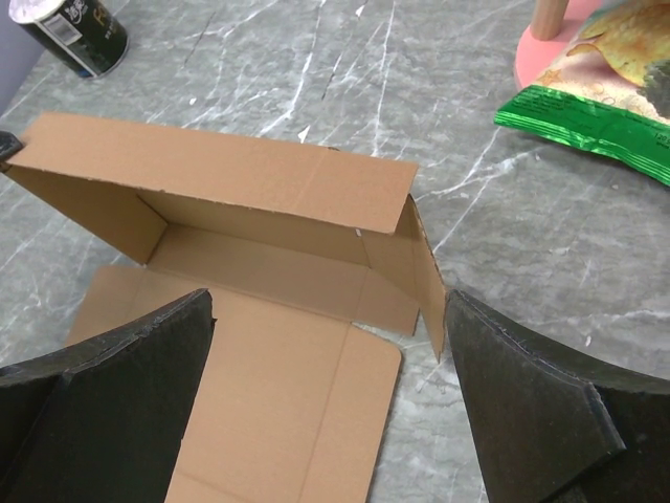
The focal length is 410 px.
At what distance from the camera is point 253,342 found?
16.56 inches

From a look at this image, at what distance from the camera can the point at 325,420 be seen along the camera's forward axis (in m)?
0.380

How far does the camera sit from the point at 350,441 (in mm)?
370

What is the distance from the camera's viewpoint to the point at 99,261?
1.636 ft

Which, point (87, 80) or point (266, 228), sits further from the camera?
point (87, 80)

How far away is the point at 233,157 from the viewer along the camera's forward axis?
10.84 inches

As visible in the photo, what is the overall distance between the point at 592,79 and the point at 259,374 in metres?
0.398

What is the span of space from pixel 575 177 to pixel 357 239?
22.9 cm

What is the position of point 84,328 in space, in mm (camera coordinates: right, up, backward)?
(-297, -91, -469)

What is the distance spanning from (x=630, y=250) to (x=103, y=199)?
500 millimetres

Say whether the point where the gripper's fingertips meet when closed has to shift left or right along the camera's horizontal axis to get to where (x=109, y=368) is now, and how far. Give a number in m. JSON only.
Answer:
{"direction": "left", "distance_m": 0.043}

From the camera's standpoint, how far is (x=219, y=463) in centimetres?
38.8

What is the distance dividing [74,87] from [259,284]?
1.501 ft

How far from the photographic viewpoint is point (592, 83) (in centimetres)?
33.7

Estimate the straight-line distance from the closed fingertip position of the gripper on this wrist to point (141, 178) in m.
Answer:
0.199

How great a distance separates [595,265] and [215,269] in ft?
1.257

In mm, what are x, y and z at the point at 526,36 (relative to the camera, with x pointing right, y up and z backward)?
(198, 230, -440)

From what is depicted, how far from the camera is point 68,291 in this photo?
1.621 ft

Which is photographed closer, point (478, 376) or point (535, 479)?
point (535, 479)

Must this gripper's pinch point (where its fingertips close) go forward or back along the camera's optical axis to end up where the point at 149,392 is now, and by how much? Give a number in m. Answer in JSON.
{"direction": "back", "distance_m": 0.049}

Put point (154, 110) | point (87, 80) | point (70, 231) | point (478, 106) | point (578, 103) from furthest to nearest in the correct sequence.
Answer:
1. point (87, 80)
2. point (154, 110)
3. point (70, 231)
4. point (478, 106)
5. point (578, 103)

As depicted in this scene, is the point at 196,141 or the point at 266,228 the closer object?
the point at 196,141

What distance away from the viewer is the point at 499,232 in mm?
404

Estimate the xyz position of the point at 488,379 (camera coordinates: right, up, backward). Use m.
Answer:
(0.038, -0.034, -0.107)

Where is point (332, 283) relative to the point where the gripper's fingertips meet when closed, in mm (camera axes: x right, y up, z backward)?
(-5, -17, -274)

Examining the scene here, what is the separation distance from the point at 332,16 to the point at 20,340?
1.850 ft

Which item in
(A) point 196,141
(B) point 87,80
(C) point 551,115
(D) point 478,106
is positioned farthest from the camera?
(B) point 87,80
